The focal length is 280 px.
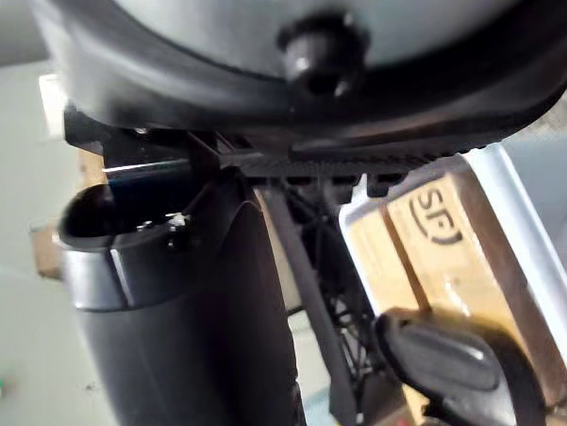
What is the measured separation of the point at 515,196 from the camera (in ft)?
0.828

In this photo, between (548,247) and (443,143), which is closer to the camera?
(443,143)

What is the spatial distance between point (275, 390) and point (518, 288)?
1.058 feet

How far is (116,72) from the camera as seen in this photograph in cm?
5.2

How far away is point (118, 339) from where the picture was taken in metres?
0.051

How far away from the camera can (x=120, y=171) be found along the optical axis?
0.065 metres

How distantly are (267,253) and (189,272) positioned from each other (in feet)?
0.084

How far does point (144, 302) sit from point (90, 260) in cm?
1.1

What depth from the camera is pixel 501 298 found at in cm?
29.3

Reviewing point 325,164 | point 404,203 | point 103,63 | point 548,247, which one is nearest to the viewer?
point 103,63

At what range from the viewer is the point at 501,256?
28.5 centimetres

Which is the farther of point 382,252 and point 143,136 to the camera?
point 382,252

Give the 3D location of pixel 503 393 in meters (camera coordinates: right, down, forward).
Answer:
(0.245, 0.201, 0.301)

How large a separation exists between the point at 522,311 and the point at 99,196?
378 millimetres

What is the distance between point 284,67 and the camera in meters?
0.051

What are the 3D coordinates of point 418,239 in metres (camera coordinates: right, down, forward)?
(0.183, 0.036, 0.378)

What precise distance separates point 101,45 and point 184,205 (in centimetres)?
3.1

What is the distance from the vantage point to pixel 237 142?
0.223ft

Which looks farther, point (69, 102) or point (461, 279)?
point (461, 279)

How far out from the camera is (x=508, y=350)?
0.294 metres

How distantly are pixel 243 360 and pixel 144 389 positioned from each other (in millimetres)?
20

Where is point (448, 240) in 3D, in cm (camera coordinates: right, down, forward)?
(19.4, 3.2, 32.8)

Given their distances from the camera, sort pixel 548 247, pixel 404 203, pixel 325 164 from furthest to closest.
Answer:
1. pixel 404 203
2. pixel 548 247
3. pixel 325 164
